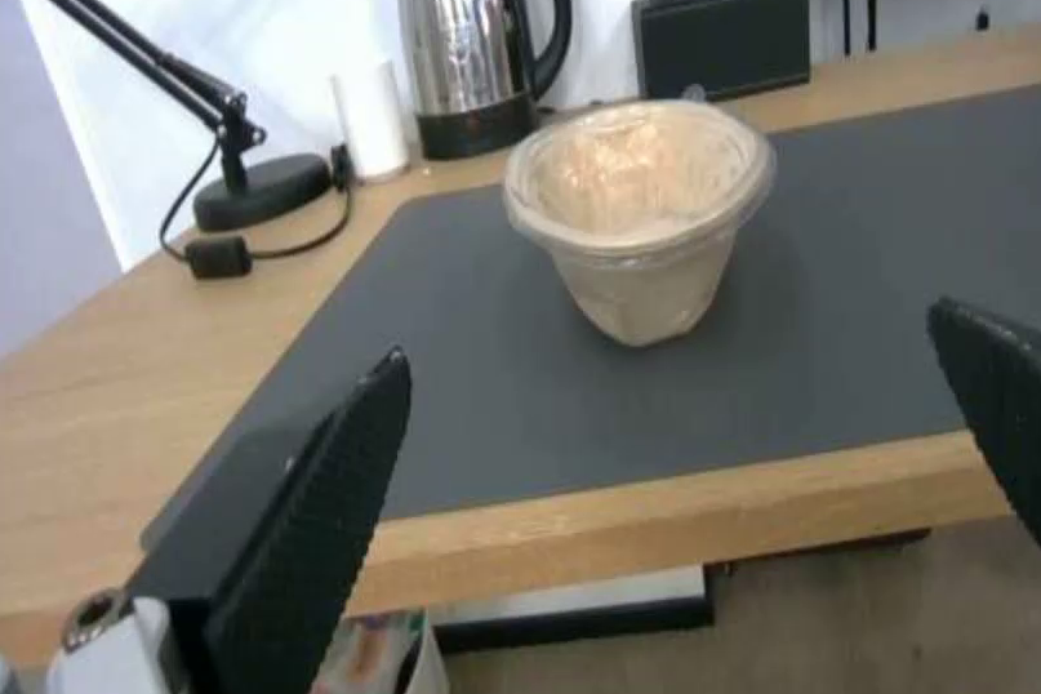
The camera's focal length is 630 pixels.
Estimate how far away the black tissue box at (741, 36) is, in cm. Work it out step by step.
True size ≈ 20.0 cm
Edge pixels: (636, 56), (807, 25)
Apparent size = √((807 - 636)² + (56 - 25)²) = 174 px
Depth = focal length × true size / apparent size = 630 × 20.0 / 174 = 72.4 cm
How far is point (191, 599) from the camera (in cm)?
6.7
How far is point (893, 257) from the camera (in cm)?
35.3
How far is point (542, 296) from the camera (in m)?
0.386
